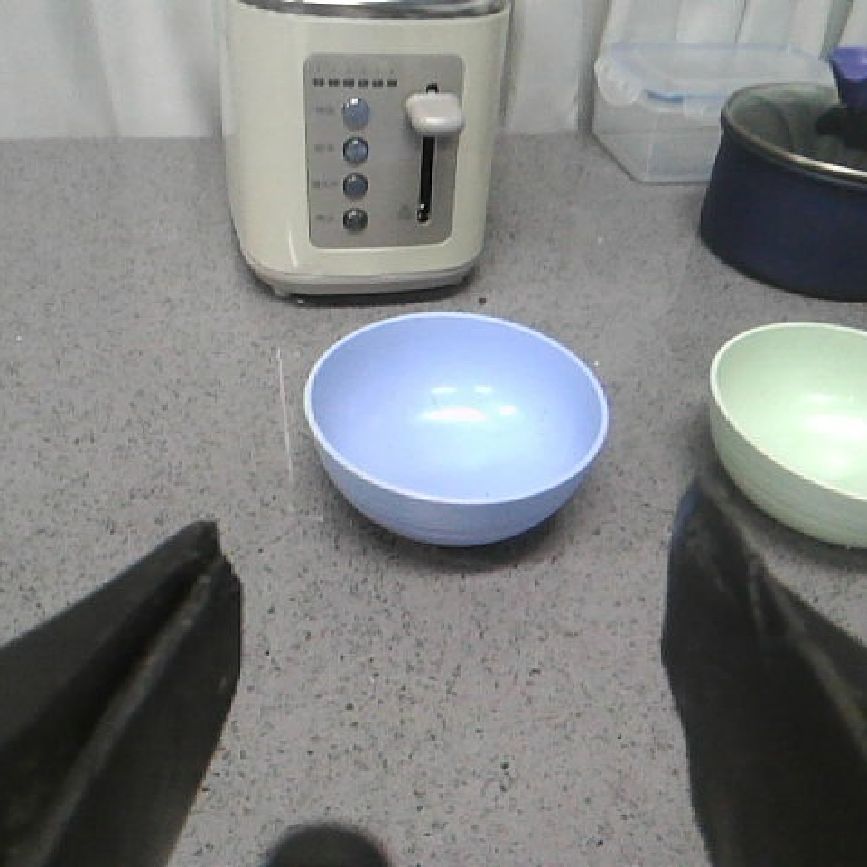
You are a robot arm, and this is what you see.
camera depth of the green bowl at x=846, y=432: 46.6cm.
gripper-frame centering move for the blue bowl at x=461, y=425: 0.1cm to the left, 9.9cm down.
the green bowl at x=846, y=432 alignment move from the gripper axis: 20.0cm to the right, 10.9cm down.
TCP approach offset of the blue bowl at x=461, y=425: 31.9cm.
